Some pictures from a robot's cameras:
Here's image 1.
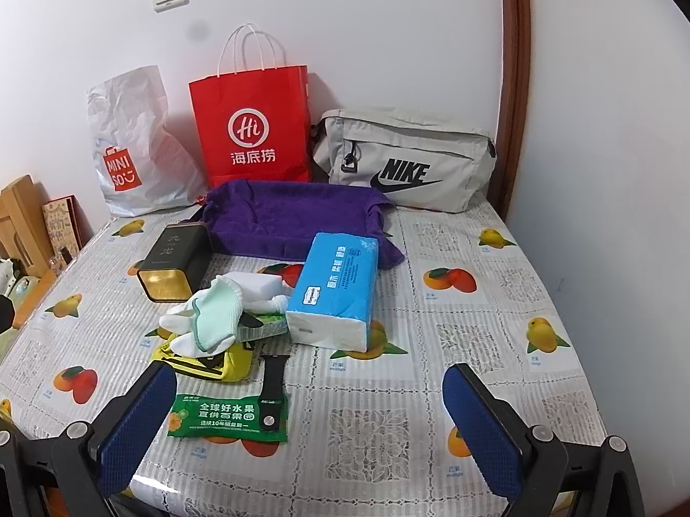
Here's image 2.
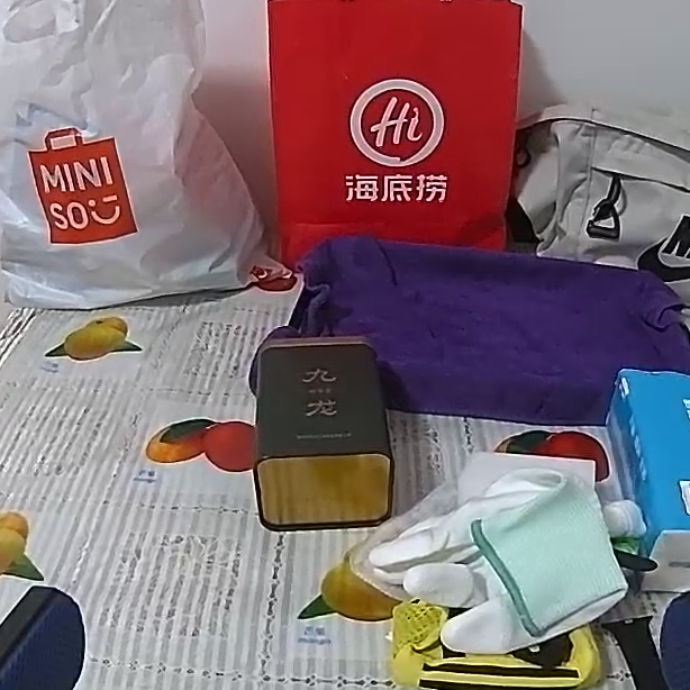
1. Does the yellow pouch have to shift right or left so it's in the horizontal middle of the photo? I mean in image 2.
left
